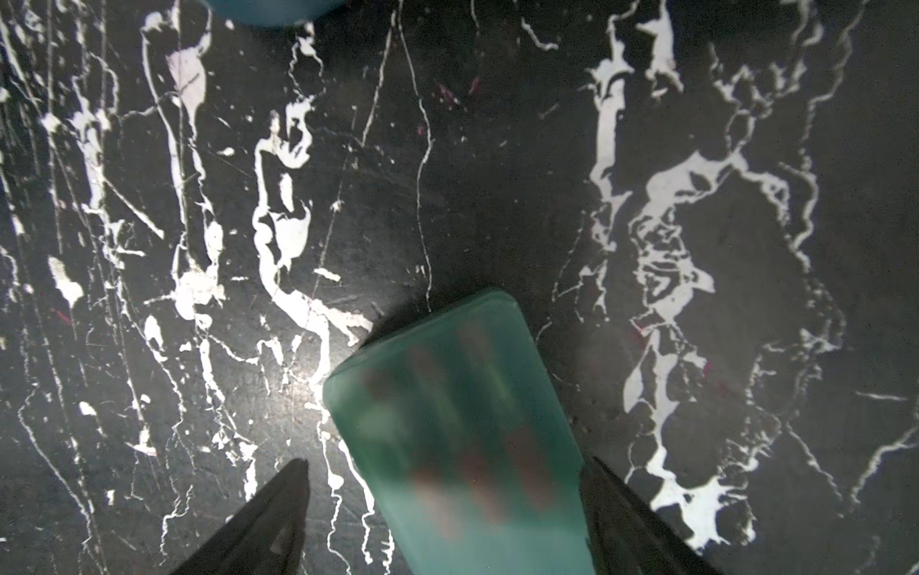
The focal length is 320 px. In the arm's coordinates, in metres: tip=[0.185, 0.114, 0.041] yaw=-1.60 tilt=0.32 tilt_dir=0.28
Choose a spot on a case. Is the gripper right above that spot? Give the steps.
Case: pixel (457, 423)
Spot straight below the gripper: (450, 458)
Error right in the picture ≈ 0.003 m
Error up in the picture ≈ 0.011 m
Picture right, in the arm's axes = (cos(yaw), sin(yaw)) = (cos(-1.60), sin(-1.60)) = (-0.029, -1.000)
Picture up, in the arm's axes = (-sin(yaw), cos(yaw)) = (1.000, -0.029)
Move = error right * picture right + error up * picture up = 0.003 * (-0.029, -1.000) + 0.011 * (1.000, -0.029) = (0.011, -0.003) m
New position = tip + move = (0.185, 0.114) + (0.011, -0.003) = (0.196, 0.111) m
Length of the move = sqrt(0.011^2 + (-0.003)^2) = 0.011 m
Lined up (within 0.02 m)? 0.011 < 0.02, so yes
